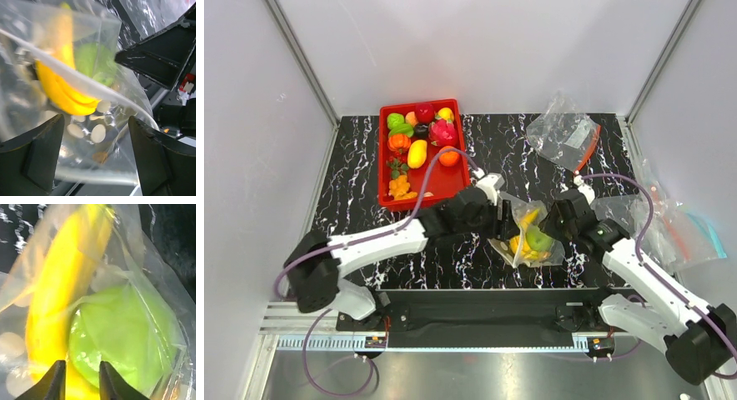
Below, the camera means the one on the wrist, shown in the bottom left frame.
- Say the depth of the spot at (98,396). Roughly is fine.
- Roughly 213 mm.
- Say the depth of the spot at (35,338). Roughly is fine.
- Roughly 208 mm.
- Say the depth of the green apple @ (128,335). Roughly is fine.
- Roughly 196 mm.
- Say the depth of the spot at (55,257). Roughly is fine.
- Roughly 198 mm.
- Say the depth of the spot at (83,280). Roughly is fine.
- Roughly 206 mm.
